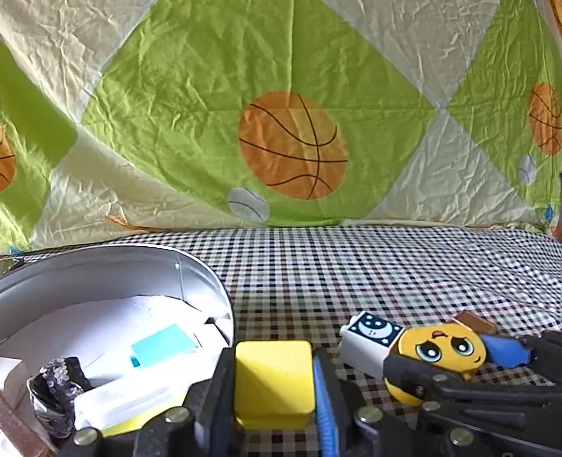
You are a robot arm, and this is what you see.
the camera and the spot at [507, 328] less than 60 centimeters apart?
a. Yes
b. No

a.

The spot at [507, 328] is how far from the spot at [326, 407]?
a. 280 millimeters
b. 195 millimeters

a.

